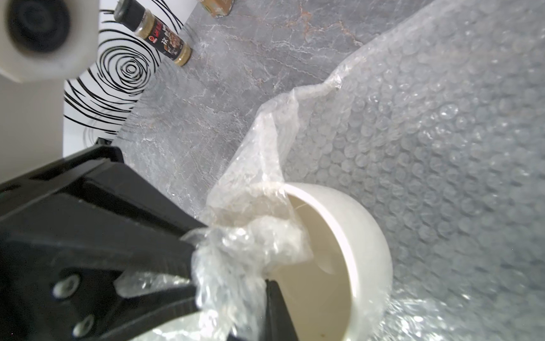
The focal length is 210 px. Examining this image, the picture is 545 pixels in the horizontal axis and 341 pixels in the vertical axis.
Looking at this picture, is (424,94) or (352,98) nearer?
(424,94)

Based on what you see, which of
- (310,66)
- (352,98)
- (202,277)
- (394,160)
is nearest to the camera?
(202,277)

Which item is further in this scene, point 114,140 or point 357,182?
point 114,140

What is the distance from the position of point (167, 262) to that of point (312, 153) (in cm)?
14.6

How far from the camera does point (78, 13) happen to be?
0.220 feet

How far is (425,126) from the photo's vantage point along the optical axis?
15.4 cm

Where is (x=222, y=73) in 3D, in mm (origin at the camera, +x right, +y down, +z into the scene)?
(-71, -127, 297)

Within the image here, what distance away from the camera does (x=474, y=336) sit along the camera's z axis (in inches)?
4.69

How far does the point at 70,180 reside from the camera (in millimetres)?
76

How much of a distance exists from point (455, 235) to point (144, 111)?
477 millimetres

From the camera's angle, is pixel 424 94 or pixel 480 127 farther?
pixel 424 94

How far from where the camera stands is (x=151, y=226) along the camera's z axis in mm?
91

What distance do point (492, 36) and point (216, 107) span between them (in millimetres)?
261

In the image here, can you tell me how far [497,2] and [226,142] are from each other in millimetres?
245

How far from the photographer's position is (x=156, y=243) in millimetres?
79

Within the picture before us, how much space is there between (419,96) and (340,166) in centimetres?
7.2

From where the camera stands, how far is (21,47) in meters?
0.057

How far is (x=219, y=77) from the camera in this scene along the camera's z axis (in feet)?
0.980

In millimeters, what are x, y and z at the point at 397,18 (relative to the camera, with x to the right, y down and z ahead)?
(103, -118, 183)

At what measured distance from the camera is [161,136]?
0.349m

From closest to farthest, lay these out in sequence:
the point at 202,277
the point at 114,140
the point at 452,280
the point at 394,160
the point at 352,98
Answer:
the point at 202,277 < the point at 452,280 < the point at 394,160 < the point at 352,98 < the point at 114,140

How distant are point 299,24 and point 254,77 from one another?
7.2cm

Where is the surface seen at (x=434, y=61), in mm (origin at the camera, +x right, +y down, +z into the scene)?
(117, -74, 161)
